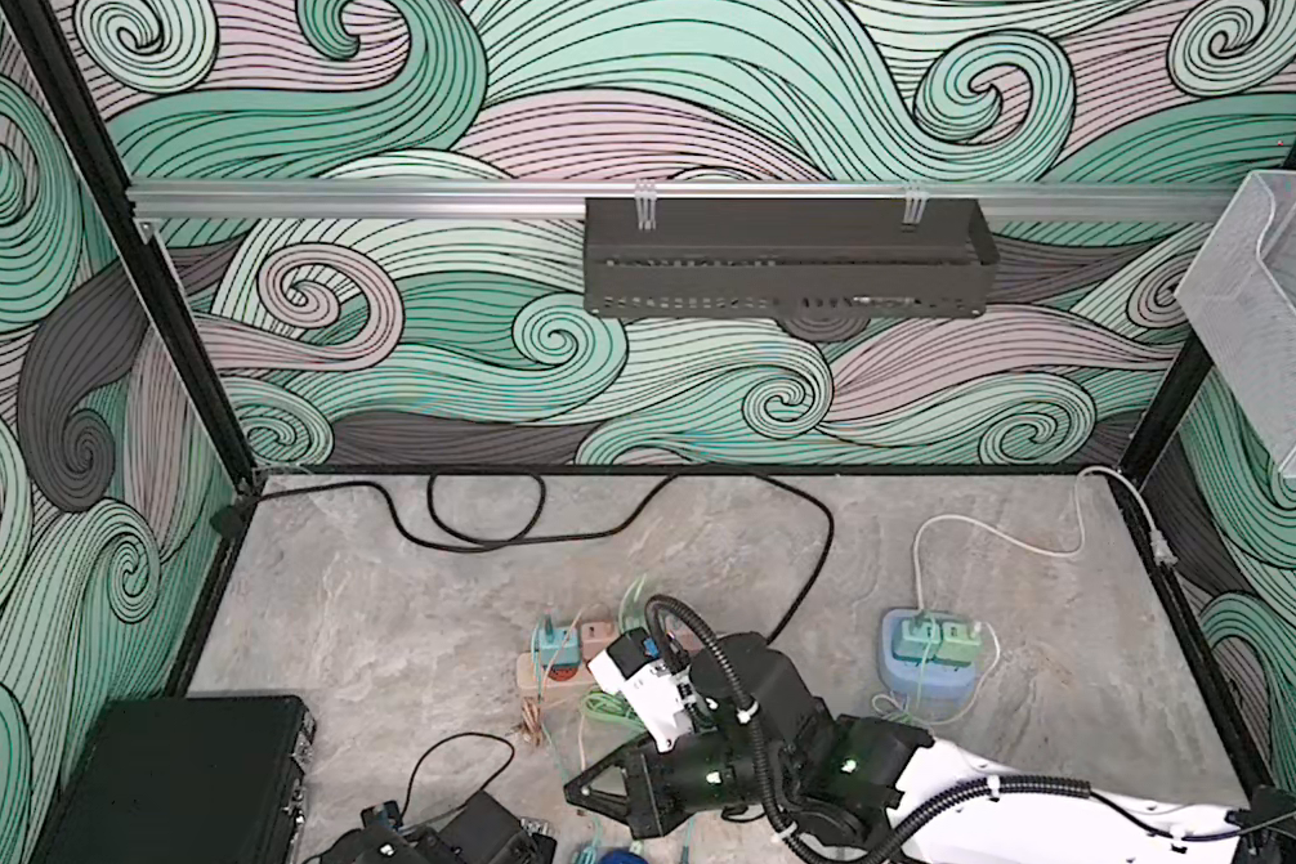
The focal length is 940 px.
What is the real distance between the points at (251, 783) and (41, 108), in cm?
66.2
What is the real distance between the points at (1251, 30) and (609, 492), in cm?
80.6
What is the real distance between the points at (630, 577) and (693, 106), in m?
0.512
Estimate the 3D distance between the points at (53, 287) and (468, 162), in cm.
41.5
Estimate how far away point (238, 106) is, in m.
0.922
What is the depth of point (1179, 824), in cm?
47.7
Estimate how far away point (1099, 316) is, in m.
1.111
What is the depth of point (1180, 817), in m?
0.480
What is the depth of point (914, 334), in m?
1.134
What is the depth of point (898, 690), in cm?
101.4
